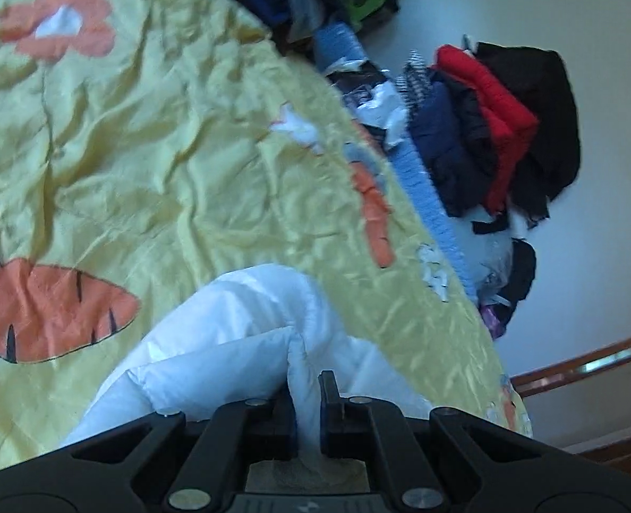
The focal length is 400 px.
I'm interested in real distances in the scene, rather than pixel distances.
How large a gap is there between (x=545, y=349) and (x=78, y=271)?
232.7 cm

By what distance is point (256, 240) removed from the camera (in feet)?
0.942

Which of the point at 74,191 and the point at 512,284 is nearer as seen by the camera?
the point at 74,191

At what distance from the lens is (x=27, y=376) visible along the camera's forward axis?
0.131 m

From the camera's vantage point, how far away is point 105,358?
6.53 inches

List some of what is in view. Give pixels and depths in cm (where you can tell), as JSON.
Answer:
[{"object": "yellow bedspread", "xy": [110, 157], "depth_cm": 20.4}, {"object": "white garment", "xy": [227, 337]}]

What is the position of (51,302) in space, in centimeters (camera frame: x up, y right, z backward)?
(-1.9, -12.1, -15.2)

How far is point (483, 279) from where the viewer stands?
5.351 ft

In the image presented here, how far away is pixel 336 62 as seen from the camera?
2.101ft

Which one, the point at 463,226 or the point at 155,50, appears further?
the point at 463,226

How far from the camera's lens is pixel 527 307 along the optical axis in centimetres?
196.6

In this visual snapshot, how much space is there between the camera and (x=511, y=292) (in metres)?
1.833

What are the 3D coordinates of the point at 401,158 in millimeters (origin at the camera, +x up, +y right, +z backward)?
(193, 168, -754)

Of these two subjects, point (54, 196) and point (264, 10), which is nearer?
point (54, 196)

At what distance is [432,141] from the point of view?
1.357 meters

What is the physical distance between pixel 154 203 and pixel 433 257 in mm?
476

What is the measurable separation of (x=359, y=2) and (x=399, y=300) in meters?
1.944

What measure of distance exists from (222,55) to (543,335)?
2.195 m
